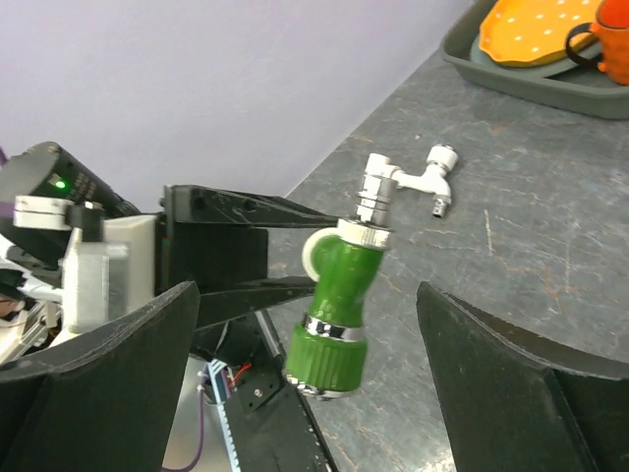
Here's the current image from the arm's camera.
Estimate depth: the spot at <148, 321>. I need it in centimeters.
10.4
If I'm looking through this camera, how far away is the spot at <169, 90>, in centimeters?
65.5
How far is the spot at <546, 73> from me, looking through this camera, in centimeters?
51.2
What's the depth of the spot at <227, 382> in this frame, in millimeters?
592
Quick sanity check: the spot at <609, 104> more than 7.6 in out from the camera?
yes
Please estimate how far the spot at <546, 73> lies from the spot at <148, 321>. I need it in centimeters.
59.5
